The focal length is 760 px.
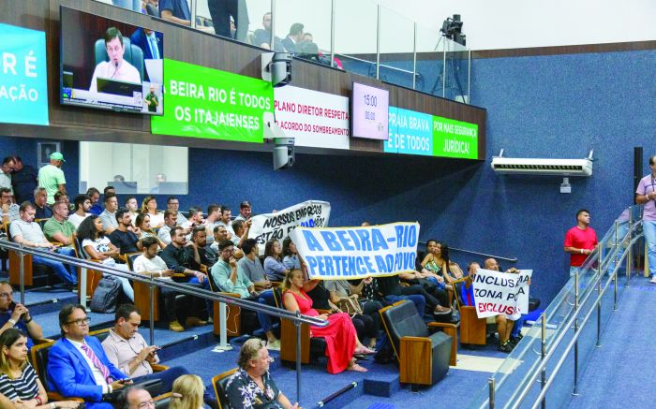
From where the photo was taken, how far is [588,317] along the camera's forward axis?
308 inches

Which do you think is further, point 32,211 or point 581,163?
point 581,163

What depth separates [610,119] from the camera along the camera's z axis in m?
14.1

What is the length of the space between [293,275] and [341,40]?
11.2 ft

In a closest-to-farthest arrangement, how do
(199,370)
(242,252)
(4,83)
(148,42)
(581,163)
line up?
(4,83) → (148,42) → (199,370) → (242,252) → (581,163)

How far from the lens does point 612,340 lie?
8.31 m

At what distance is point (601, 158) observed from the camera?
14180mm

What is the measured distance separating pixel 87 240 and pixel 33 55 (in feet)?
12.4

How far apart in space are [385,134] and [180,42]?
14.0 feet

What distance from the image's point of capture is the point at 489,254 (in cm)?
1526

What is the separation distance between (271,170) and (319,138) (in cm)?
767

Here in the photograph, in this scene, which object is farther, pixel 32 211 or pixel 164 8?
pixel 32 211

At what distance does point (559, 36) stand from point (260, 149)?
30.2 ft

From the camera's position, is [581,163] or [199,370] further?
[581,163]

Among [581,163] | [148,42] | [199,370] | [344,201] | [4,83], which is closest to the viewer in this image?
[4,83]

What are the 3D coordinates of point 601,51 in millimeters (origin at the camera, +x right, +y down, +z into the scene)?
(5086, -2862, 14133)

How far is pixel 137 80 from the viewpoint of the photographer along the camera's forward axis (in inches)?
251

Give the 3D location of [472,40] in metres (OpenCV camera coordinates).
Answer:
(3.17, -3.60, 16.64)

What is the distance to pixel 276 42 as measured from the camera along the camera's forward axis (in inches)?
338

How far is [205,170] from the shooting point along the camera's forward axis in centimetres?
1720

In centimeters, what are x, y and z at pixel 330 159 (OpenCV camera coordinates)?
(5, -98, 1656)

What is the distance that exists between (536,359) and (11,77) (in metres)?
4.48

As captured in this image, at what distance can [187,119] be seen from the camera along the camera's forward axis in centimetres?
700
